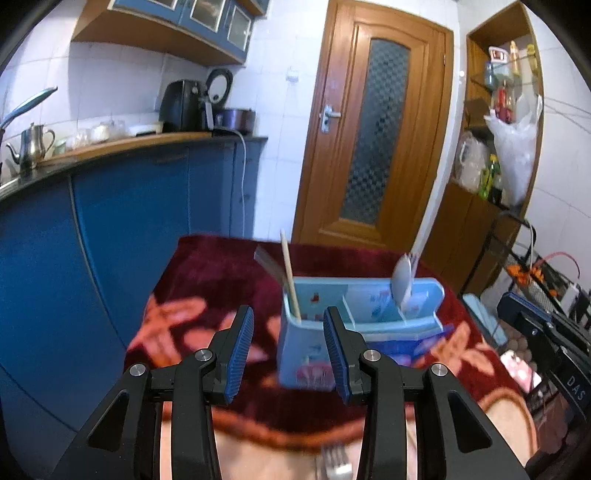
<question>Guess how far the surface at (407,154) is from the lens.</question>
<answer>1.19 m</answer>
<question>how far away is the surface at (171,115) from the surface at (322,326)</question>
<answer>1.11 m</answer>
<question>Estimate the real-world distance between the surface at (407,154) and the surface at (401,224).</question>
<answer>0.47 m</answer>
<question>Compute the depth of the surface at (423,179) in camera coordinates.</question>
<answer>1.23 m</answer>
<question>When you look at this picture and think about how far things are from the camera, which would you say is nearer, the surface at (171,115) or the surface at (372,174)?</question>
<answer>The surface at (171,115)</answer>
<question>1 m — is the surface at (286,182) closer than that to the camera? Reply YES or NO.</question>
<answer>NO</answer>
